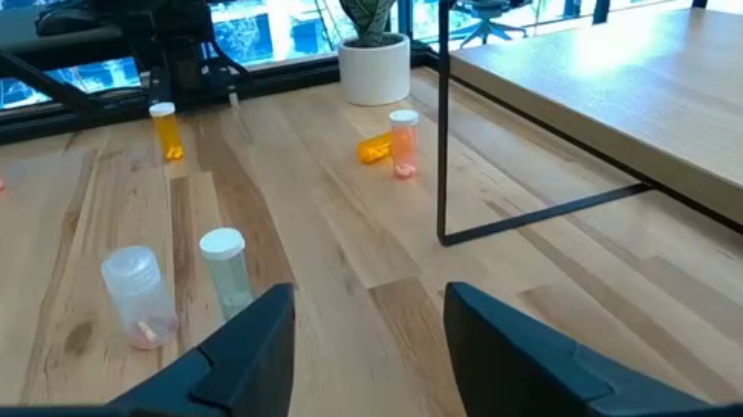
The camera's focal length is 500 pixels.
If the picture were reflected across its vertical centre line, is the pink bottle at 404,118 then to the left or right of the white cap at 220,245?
left
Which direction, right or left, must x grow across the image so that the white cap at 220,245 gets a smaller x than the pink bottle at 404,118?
right
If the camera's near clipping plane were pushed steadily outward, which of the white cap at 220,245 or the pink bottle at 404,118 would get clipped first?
the white cap
